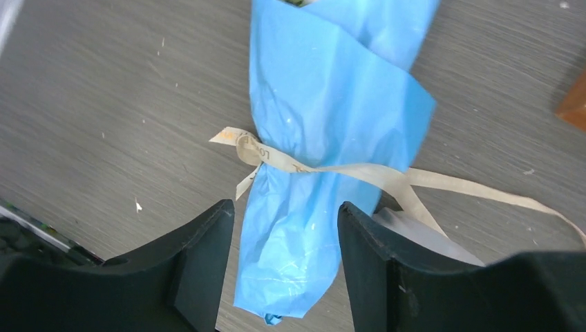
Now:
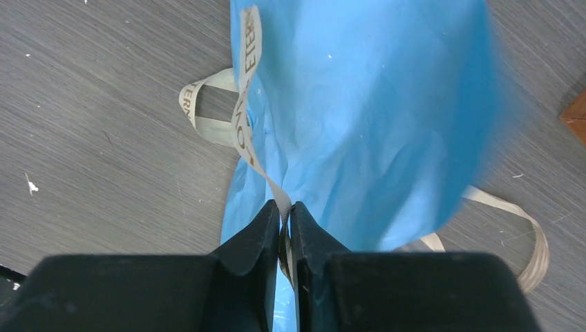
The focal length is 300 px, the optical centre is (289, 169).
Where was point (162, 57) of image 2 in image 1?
[219, 111]
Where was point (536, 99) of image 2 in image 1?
[523, 102]
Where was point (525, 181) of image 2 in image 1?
[539, 176]
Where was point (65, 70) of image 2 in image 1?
[163, 127]
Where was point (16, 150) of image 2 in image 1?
[131, 182]
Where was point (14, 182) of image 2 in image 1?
[128, 204]
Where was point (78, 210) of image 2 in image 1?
[164, 223]
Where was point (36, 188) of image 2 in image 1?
[140, 208]
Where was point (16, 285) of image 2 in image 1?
hidden
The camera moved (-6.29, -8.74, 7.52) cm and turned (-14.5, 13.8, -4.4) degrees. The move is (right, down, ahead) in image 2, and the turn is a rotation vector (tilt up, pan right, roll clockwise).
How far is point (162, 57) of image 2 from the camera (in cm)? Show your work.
In image 1: (219, 111)
Lens distortion: small
Corrected for the turn = (219, 111) rotated by (14.5, -13.8, 4.4) degrees = (134, 6)
Parallax in y = 6 − 57 = -51 px
Pixels from centre = 6 − 169 = -163 px
Depth = (focal length × move down − pixels from centre × move ahead) ÷ parallax = (300 × (-8.74) − (-163) × 7.52) ÷ (-51) = (-2622 − (-1225.76)) ÷ (-51) = -1396.24 ÷ (-51) = 27.4 cm
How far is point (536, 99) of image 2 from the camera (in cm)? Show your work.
In image 1: (523, 102)
Lens distortion: small
Corrected for the turn = (523, 102) rotated by (14.5, -13.8, 4.4) degrees = (443, 47)
Parallax in x = 443 − 536 = -93 px
Pixels from centre = 443 − 289 = 154 px
Depth = (focal length × move right − pixels from centre × move ahead) ÷ parallax = (300 × (-6.29) − 154 × 7.52) ÷ (-93) = (-1887 − 1158.08) ÷ (-93) = -3045.08 ÷ (-93) = 32.7 cm
